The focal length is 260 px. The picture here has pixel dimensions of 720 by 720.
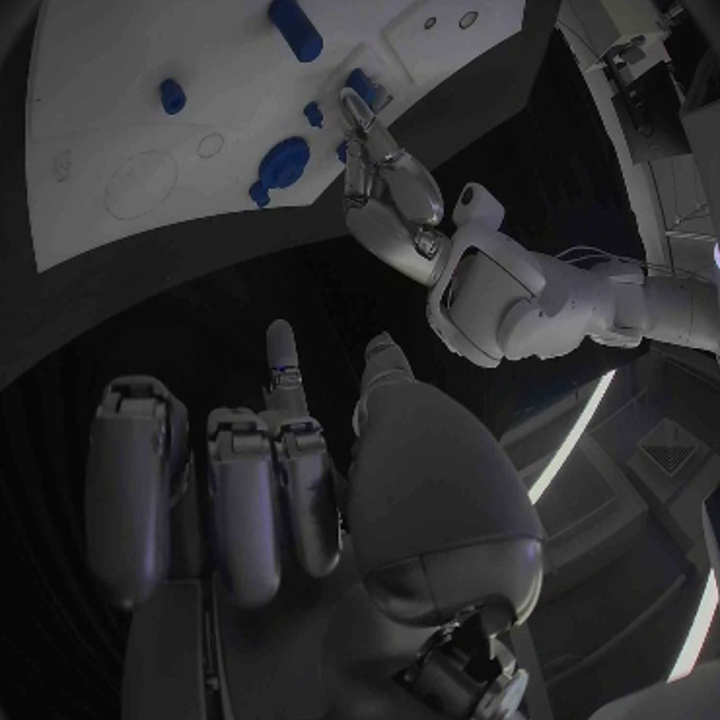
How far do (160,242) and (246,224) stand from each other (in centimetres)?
13.9

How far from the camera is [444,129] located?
42.8cm

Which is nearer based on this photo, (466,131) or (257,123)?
(257,123)

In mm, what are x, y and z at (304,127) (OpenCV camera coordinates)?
(-54, -195, 230)

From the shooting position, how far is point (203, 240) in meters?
0.290

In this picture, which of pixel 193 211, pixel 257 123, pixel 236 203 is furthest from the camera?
pixel 236 203

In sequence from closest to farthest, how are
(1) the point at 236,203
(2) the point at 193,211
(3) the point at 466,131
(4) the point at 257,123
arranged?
1. (4) the point at 257,123
2. (2) the point at 193,211
3. (1) the point at 236,203
4. (3) the point at 466,131

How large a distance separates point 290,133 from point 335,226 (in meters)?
0.444

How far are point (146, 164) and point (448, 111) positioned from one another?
0.441 metres

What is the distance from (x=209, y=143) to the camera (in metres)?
0.165

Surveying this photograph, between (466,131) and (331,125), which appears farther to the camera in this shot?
(466,131)

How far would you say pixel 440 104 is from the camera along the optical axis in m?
0.328

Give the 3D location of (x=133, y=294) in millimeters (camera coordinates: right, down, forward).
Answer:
(-289, -74, 255)

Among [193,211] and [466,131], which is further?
[466,131]

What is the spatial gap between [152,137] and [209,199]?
0.108 metres

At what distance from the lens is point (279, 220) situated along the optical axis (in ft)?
1.340

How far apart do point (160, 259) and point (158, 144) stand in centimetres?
15.5

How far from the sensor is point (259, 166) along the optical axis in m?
0.240

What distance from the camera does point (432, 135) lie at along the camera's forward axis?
1.423ft

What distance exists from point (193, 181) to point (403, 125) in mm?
314

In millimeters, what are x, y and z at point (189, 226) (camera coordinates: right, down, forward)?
(-190, -125, 244)

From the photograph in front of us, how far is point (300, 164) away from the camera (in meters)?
0.258

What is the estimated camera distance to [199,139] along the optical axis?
15.4cm
